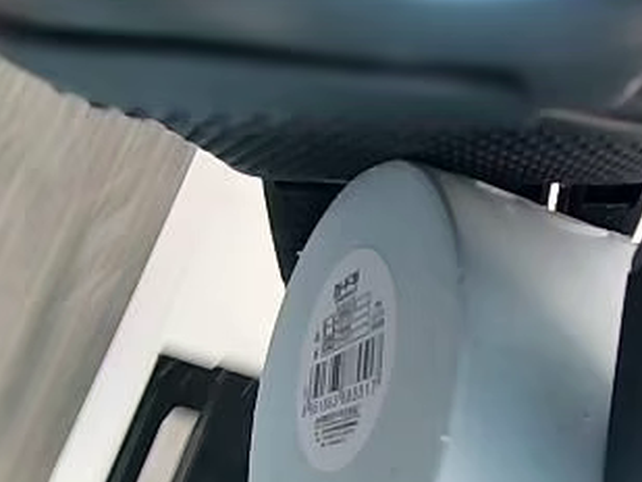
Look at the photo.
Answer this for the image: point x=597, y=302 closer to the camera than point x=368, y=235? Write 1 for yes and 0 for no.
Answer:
1
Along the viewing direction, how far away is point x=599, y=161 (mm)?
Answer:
77 millimetres
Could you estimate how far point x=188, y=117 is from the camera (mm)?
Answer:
69 millimetres
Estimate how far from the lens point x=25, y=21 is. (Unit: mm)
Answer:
59 millimetres
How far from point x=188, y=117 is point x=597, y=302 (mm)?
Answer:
49 millimetres
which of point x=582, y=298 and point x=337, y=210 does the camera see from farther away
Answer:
point x=337, y=210
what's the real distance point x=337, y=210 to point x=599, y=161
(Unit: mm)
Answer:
42 millimetres
